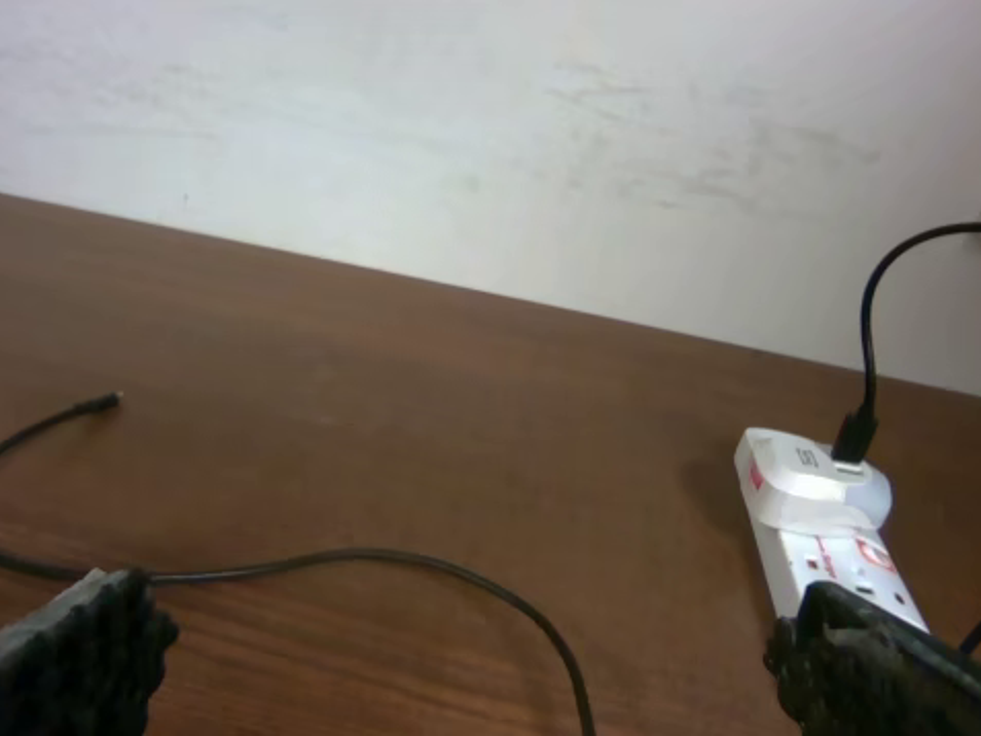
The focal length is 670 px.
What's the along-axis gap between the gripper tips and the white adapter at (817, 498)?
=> Still 0.212 m.
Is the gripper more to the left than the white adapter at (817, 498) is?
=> Yes.
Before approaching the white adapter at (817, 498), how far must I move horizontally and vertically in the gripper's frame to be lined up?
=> Go 0.173 m to the right and 0.134 m down.
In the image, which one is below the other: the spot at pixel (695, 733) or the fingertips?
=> The spot at pixel (695, 733) appears below the fingertips in the image.
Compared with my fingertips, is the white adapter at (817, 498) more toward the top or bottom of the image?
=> The white adapter at (817, 498) is nearer the top of the image than the fingertips.
